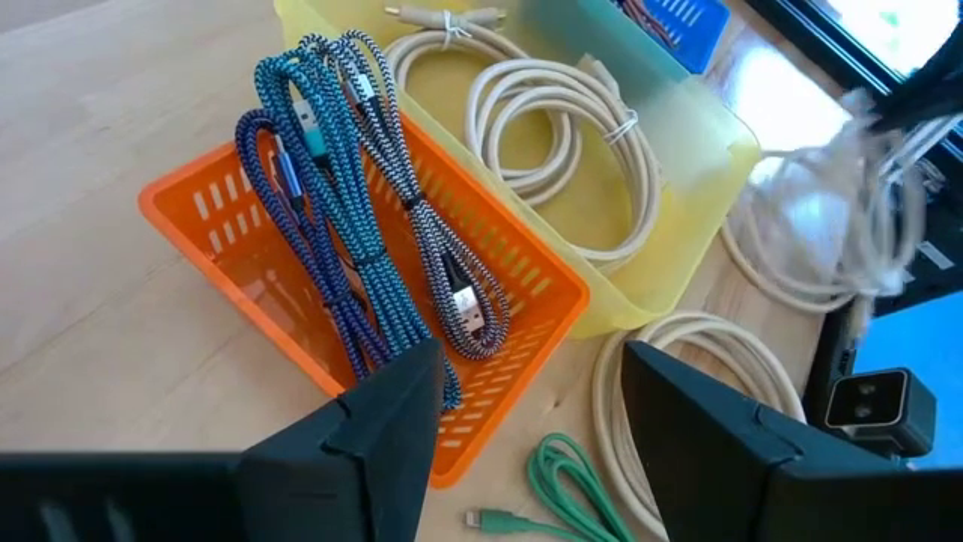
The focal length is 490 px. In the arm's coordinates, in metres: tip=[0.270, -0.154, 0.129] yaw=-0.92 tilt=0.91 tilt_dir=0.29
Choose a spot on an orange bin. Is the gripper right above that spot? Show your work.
Orange bin: at (361, 286)
Where the gripper would land: (385, 445)
Gap right in the picture ≈ -0.024 m
Gap up in the picture ≈ 0.062 m
Picture right, in the arm's axes = (cos(yaw), sin(yaw)) = (cos(-0.92), sin(-0.92)) = (0.606, -0.796)
Picture up, in the arm's axes = (-sin(yaw), cos(yaw)) = (0.796, 0.606)
Move = gap right × picture right + gap up × picture up = -0.024 × (0.606, -0.796) + 0.062 × (0.796, 0.606) = (0.035, 0.057) m
Target = tip + move = (0.270, -0.154) + (0.035, 0.057) = (0.305, -0.097) m
Distance to move = √(0.035² + 0.057²) = 0.067 m
Lined up (within 0.02 m)? 0.067 ≥ 0.02, so no
